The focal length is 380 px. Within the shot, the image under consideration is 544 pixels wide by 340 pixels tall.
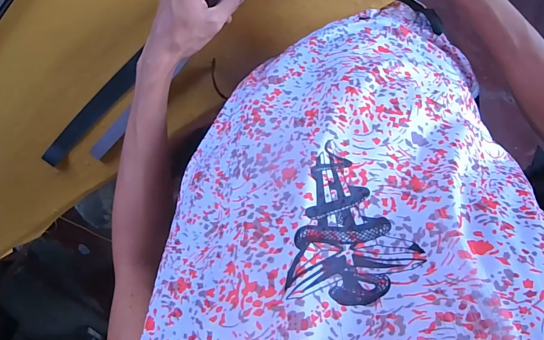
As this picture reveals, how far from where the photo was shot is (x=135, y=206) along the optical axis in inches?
14.79

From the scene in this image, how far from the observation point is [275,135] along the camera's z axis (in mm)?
295

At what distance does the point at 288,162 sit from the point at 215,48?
0.239m

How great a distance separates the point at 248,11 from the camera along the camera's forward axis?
42.0 centimetres

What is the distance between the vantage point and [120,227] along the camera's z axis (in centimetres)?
37.8

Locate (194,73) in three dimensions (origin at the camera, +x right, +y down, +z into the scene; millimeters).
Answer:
(-101, -123, 467)

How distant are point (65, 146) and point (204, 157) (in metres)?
0.361

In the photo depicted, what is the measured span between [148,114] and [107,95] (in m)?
0.186

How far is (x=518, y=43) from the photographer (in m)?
0.289

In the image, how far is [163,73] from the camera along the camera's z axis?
36.3 centimetres

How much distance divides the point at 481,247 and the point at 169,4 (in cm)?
34.5

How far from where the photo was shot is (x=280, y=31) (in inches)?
17.12

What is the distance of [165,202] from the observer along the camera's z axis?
39.0cm

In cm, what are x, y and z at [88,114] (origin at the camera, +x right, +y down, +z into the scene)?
(-28.3, -7.6, 52.2)

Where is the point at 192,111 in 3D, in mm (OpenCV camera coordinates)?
(-108, -78, 497)

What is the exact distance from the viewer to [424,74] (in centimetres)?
30.1
